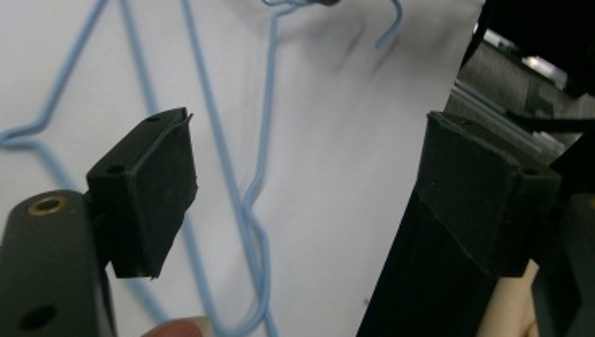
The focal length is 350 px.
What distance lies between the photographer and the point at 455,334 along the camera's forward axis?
0.874ft

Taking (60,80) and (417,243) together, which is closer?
(60,80)

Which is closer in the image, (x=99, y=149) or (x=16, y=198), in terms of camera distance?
(x=16, y=198)

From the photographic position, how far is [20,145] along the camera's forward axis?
18.7cm

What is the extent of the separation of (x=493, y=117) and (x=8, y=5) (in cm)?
126.3

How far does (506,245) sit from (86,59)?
0.817 ft

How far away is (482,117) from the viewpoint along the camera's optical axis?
1153 mm

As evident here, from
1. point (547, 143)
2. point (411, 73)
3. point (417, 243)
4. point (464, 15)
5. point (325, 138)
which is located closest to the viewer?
point (325, 138)

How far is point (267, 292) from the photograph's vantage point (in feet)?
0.636

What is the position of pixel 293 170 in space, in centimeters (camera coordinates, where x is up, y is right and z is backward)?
(-0.2, -0.3, -23.1)

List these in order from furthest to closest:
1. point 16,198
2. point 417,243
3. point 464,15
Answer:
1. point 464,15
2. point 417,243
3. point 16,198

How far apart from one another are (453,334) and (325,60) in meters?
0.232

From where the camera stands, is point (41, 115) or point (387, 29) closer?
point (41, 115)

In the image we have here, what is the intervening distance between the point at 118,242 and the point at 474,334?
27.6 cm

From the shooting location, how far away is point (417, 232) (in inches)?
10.82

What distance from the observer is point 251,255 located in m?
0.199

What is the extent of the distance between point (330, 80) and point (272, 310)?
17.2cm

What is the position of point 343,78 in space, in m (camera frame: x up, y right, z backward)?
(0.071, 0.036, -0.278)

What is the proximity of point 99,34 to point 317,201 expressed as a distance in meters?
0.185

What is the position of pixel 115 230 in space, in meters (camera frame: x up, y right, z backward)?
(-0.014, -0.042, -0.079)

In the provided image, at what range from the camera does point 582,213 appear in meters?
0.070

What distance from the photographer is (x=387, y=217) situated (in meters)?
0.236

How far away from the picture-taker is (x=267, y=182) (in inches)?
8.77
